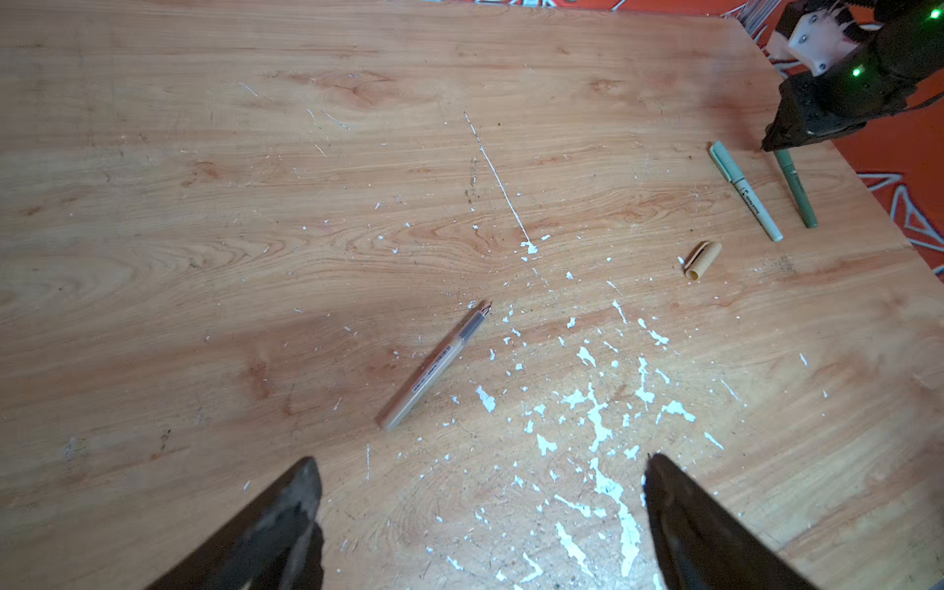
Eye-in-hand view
Relative to my fingertips, how far to the side is the tan pen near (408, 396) in centimetres? Reply in plain English.
Answer:
With respect to the gripper tips, the lateral displacement of the tan pen is 5.1 centimeters left.
What is the depth gap between the gripper fingertips and the tan pen, along the approach direction only in centimetres? Reply in plain English.
Answer:
The fingertips would draw level with the tan pen after a forward move of 12.3 centimeters.
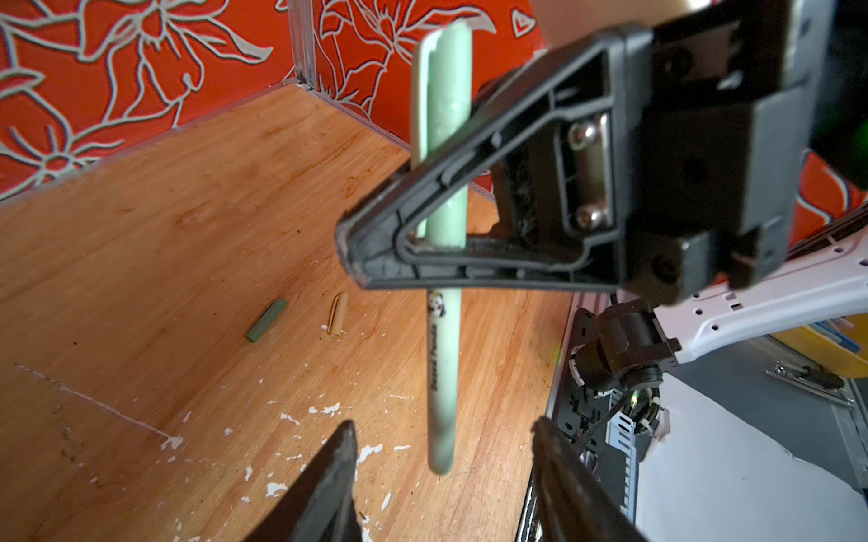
Relative to my fingertips, how far to the side is the pale green pen in centimetres? Reply in plain English.
Answer:
With respect to the gripper tips, the lateral displacement of the pale green pen is 0.2 centimeters right.
What is the depth gap between the gripper fingertips and the pale green pen, along the approach direction only in centimetres? Reply in plain English.
Answer:
The fingertips would draw level with the pale green pen after a forward move of 3.2 centimeters.
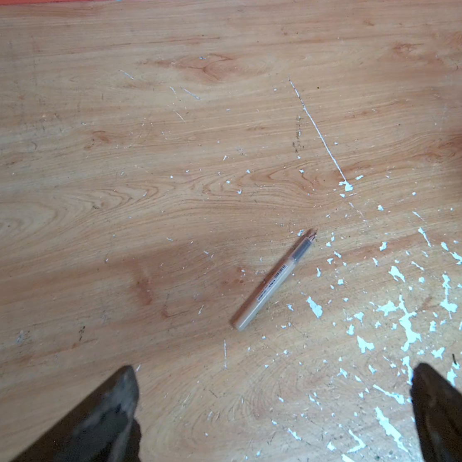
Relative to my fingertips, how far to the side is the tan pen in centimetres? Reply in plain English.
Answer:
With respect to the gripper tips, the lateral displacement of the tan pen is 1.7 centimeters right.
What is the depth gap between the gripper fingertips and the tan pen, along the approach direction only in centimetres? Reply in plain English.
Answer:
The fingertips would draw level with the tan pen after a forward move of 17.1 centimeters.
